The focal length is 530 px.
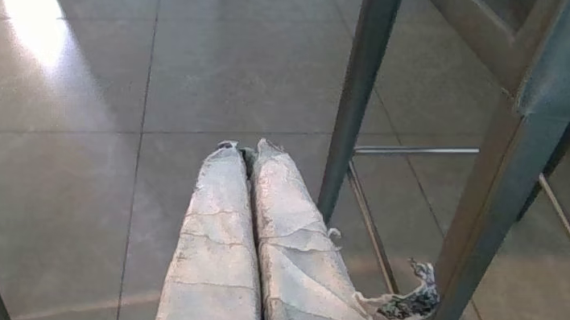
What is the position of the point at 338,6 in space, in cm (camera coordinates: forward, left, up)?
(181.2, -16.7, 50.3)

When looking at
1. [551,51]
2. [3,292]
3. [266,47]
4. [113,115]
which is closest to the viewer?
[551,51]

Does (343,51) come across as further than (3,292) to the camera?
Yes

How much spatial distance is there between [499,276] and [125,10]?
130.8cm

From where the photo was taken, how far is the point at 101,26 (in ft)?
5.126

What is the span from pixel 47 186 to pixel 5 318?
35.1 centimetres

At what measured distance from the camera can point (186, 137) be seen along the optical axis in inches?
47.00

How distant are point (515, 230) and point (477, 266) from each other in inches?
24.52

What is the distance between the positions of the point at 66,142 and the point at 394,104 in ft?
2.672

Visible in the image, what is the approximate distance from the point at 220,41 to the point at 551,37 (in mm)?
1250

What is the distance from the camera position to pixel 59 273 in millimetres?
864

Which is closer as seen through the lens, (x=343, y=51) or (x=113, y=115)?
(x=113, y=115)

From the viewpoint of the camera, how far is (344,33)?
1.680m

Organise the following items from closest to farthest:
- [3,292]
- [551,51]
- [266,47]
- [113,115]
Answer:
[551,51] < [3,292] < [113,115] < [266,47]

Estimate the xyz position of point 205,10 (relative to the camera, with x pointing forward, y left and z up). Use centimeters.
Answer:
(171.0, 26.0, 48.2)

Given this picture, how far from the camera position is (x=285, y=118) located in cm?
129.9

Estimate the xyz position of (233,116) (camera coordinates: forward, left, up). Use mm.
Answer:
(1280, 128, 106)

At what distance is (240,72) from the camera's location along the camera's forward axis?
1435mm

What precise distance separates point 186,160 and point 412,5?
3.654 ft

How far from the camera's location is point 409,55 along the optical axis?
5.289 feet

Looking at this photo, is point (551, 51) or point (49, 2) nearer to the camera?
point (551, 51)

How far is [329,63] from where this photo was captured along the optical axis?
152.8cm

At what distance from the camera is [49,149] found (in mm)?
1106
